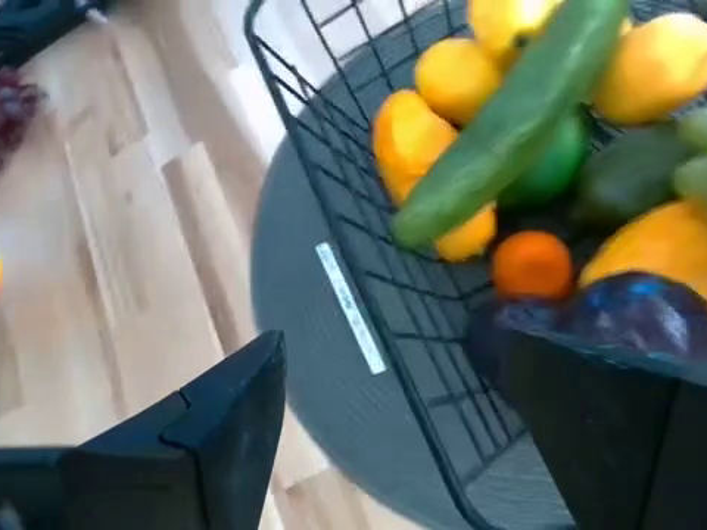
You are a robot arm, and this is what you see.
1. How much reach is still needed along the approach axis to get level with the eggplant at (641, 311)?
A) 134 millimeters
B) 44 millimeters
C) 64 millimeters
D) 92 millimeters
C)
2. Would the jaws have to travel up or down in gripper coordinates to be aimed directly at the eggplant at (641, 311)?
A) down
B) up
A)
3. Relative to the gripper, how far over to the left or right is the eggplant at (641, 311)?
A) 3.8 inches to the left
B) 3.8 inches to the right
B)
